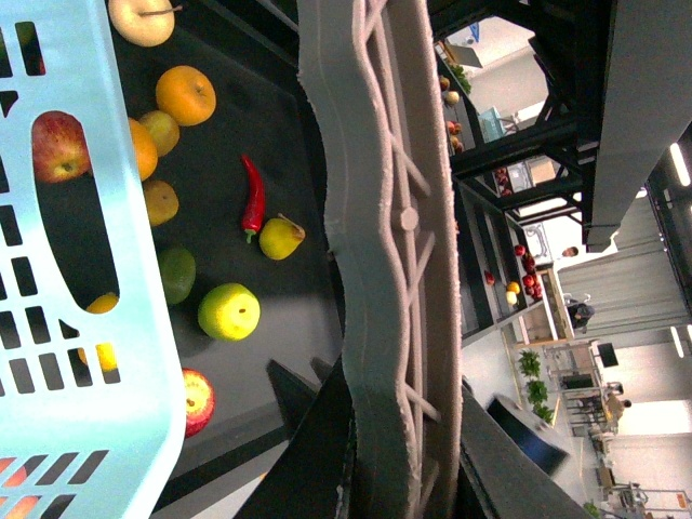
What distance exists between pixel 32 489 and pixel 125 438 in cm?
4.4

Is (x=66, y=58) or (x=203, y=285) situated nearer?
(x=66, y=58)

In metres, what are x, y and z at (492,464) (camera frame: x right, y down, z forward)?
(0.022, 0.030, 0.063)

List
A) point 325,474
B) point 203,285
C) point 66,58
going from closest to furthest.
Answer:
1. point 325,474
2. point 66,58
3. point 203,285

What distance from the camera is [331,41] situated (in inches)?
2.56

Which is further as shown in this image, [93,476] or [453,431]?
[93,476]

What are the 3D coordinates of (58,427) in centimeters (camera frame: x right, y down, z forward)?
(-16.3, 9.3, 24.3)

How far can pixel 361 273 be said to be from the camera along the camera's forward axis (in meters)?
0.066

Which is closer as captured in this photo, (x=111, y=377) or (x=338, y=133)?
(x=338, y=133)

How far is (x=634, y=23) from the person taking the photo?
1.148 ft

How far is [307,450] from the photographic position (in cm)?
6.4

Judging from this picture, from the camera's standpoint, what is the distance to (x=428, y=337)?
7.1cm

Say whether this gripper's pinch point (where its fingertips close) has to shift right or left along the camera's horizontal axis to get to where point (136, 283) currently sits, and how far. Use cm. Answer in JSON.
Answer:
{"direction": "left", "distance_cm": 11.8}

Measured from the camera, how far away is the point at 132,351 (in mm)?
232

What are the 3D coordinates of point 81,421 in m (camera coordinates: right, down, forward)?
(-0.150, 0.089, 0.243)

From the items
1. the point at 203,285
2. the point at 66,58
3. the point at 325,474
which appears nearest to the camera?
the point at 325,474

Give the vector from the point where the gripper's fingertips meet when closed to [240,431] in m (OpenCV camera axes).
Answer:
(-0.155, 0.212, 0.496)

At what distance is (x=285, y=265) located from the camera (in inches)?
31.21

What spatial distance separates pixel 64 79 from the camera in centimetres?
21.2

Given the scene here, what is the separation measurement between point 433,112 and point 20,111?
9.13 inches

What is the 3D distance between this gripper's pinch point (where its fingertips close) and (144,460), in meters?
0.183

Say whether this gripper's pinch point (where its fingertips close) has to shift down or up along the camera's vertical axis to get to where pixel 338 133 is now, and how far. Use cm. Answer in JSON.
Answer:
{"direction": "up", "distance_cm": 4.2}

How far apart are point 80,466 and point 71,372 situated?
50mm

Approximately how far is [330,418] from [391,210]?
35mm

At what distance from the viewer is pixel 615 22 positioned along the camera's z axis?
13.78 inches

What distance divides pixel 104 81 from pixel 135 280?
4.01 inches
